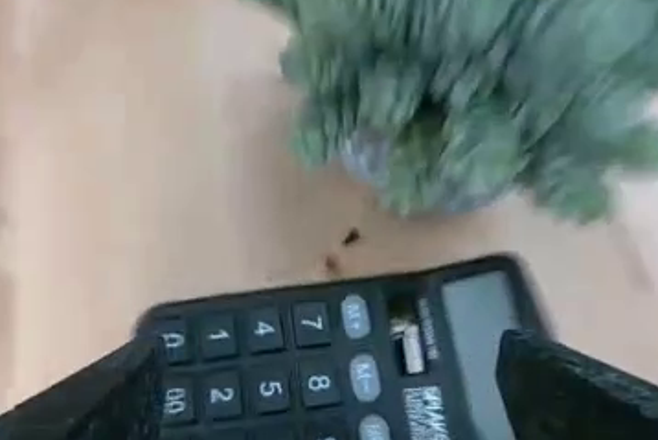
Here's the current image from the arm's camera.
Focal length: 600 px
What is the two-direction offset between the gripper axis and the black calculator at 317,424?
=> right 0.004 metres, down 0.073 metres
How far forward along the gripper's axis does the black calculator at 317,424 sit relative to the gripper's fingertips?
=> 0.076 metres
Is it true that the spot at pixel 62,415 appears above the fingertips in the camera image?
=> no
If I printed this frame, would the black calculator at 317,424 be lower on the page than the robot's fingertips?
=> yes
